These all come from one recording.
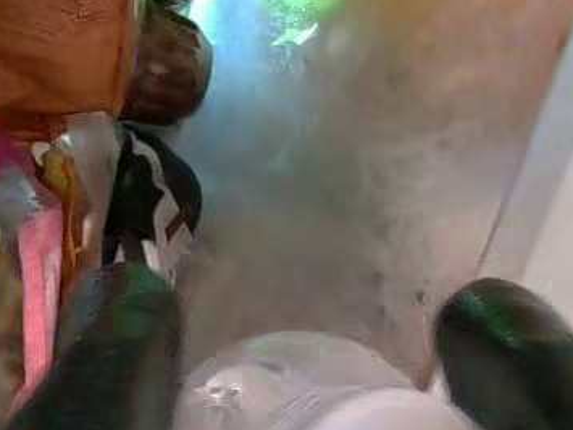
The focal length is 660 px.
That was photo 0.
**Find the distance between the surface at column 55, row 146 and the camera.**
About 33.6 centimeters

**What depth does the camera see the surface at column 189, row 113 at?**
About 43.7 centimeters

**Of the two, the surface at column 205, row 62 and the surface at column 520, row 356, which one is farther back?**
The surface at column 205, row 62

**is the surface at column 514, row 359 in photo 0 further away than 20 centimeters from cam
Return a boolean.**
False

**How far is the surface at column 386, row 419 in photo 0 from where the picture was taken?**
About 7.6 centimeters

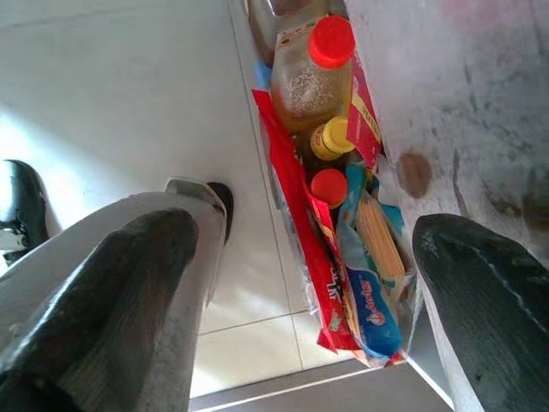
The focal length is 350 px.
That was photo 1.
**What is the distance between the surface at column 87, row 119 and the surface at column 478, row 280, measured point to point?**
About 66.9 centimeters

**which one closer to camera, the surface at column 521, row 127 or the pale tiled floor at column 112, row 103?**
The surface at column 521, row 127

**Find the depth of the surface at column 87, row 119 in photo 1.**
About 60.6 centimeters

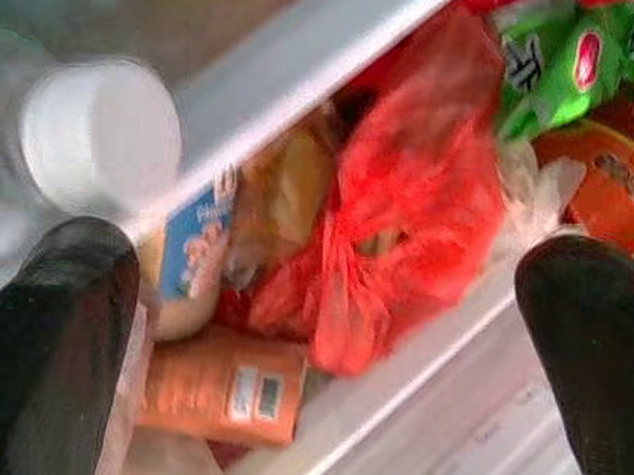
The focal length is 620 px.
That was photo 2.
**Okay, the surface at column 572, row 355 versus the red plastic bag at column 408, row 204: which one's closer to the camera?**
The surface at column 572, row 355

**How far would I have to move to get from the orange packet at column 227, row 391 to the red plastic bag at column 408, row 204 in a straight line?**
About 12.3 centimeters

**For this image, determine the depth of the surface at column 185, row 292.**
About 30.6 centimeters

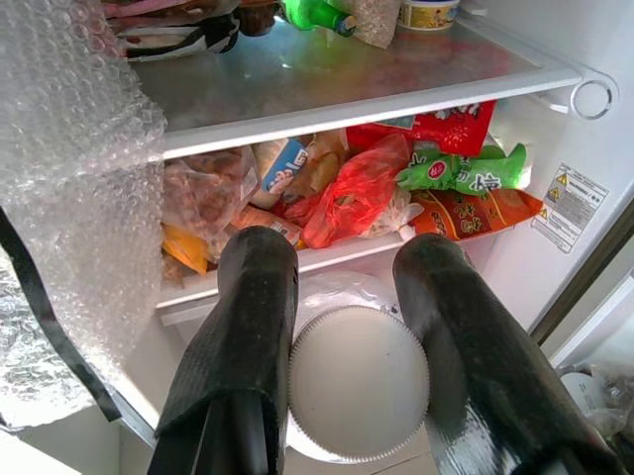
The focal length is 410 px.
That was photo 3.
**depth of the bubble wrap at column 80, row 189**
About 25.6 centimeters

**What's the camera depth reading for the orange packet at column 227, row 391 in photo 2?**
About 29.8 centimeters

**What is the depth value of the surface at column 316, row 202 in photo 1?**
About 34.9 centimeters

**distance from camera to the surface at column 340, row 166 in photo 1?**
About 41.8 centimeters

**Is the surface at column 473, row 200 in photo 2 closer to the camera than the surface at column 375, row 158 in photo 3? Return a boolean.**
True

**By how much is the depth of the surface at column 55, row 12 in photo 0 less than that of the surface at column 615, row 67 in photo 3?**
15.4 centimeters

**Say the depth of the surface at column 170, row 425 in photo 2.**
About 28.8 centimeters

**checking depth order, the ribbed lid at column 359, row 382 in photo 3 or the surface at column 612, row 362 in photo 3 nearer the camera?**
The ribbed lid at column 359, row 382 in photo 3

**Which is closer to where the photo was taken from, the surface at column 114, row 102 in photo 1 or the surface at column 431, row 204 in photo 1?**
The surface at column 431, row 204 in photo 1

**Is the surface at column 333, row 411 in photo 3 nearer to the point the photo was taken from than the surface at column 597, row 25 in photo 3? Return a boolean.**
True

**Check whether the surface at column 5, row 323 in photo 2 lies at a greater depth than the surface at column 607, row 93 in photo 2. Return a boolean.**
False

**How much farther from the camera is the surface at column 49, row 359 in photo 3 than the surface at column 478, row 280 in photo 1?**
21.1 centimeters

